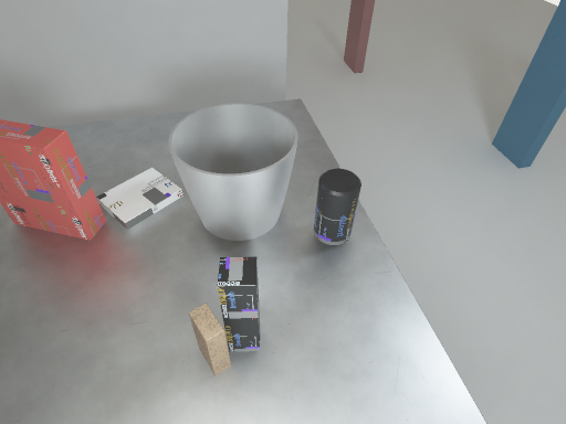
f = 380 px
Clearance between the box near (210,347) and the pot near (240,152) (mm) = 164
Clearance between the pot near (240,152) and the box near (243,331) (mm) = 134
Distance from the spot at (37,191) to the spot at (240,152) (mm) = 337
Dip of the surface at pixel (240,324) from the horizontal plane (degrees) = 90
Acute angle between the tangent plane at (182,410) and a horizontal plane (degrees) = 0
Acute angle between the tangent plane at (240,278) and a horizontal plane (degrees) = 0
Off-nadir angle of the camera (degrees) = 45
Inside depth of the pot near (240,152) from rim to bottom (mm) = 163
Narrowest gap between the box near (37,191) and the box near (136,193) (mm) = 14
